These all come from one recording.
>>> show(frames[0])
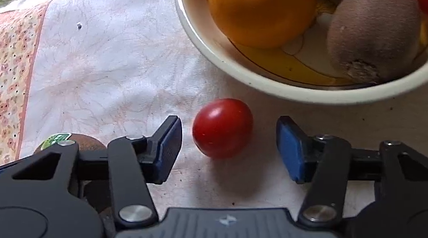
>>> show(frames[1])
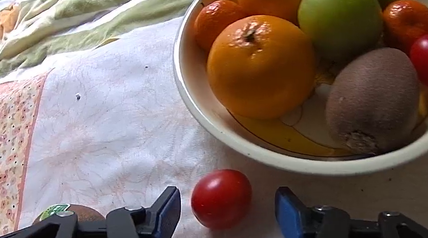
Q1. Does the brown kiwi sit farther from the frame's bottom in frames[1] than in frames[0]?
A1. no

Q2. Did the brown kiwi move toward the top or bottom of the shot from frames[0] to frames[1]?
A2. bottom

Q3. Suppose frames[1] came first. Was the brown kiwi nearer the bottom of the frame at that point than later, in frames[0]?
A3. yes

